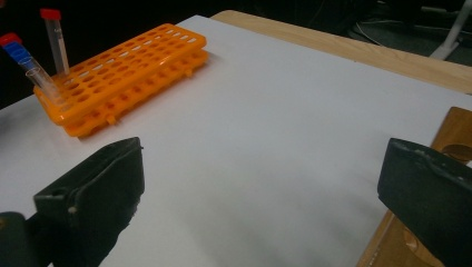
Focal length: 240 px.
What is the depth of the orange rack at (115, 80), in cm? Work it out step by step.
True size ~ 23.9 cm
Opposite edges: (49, 117), (205, 39)
Apparent size = sqrt((205 - 49)**2 + (117 - 39)**2) = 174 px
Depth = focal length * true size / apparent size = 240 * 23.9 / 174 = 33.0 cm
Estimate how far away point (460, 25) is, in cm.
121.7
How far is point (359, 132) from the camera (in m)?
0.269
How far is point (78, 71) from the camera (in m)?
0.366
